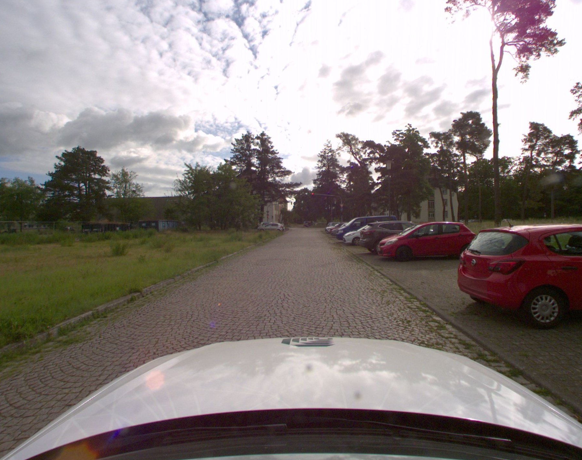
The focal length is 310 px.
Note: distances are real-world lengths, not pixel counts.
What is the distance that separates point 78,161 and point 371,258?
76792 millimetres

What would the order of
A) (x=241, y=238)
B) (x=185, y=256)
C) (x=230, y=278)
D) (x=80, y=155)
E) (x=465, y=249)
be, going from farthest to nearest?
(x=80, y=155) → (x=241, y=238) → (x=185, y=256) → (x=230, y=278) → (x=465, y=249)

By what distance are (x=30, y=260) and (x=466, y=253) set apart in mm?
17641

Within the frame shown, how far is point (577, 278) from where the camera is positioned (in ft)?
14.4

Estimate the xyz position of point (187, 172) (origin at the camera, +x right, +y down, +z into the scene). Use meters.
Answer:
(-15.15, -8.40, 46.55)

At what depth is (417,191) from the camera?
58.4 meters

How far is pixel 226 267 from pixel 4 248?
64.0 ft

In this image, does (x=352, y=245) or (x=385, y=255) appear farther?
(x=352, y=245)

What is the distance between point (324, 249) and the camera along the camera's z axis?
710 inches

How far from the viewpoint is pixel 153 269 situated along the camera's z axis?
30.5 feet

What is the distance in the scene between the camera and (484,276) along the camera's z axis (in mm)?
4990

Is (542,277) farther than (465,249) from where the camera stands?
No

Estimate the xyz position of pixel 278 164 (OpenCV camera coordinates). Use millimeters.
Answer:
(-2475, -13765, 65684)

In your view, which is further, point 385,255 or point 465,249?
point 385,255

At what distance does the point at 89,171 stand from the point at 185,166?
122 feet

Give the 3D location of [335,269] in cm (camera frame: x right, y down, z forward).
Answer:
(142, 124, 993)

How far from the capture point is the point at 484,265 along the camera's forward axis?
16.3 ft

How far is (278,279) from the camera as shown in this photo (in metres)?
8.45

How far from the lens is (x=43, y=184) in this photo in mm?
64323

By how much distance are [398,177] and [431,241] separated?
38.5 m

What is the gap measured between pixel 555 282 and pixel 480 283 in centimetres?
95

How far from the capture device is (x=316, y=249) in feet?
59.0

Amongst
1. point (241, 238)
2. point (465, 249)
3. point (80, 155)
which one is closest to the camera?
point (465, 249)
